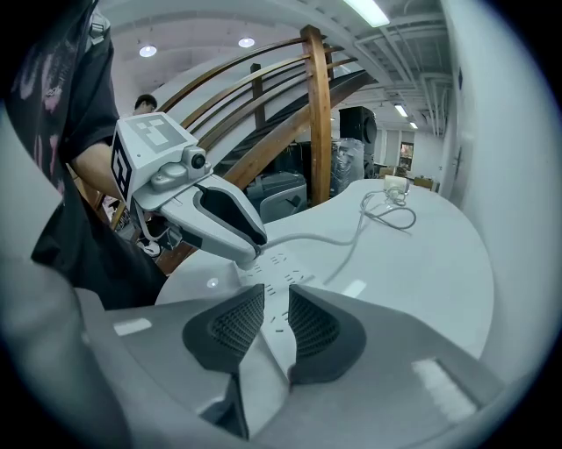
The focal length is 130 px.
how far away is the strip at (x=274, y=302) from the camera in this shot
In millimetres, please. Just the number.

137

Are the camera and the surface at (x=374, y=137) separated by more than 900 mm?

Yep.

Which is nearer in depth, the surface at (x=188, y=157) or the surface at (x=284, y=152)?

surface at (x=188, y=157)

